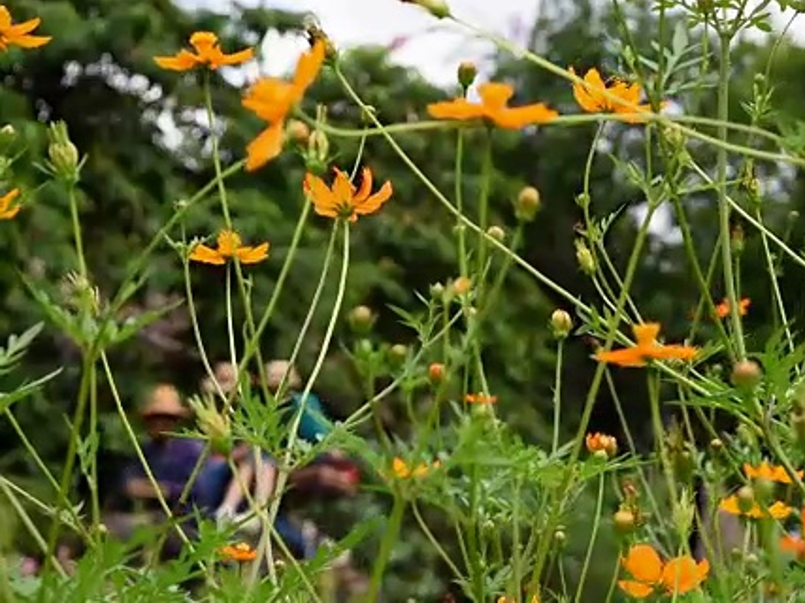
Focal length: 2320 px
Say how far the spot at (x=266, y=426) is from the yellow flower seen at (x=279, y=104).
Options: 10.5 inches | 1.9 inches | 6.0 inches | 3.4 inches
Answer: 10.5 inches
distance from camera to the yellow flower seen at (x=279, y=104)?
Options: 47.4 inches | 32.6 inches
Answer: 32.6 inches
What is the distance between the camera and the spot at (x=266, y=426)?
Options: 41.6 inches | 89.5 inches
Answer: 41.6 inches
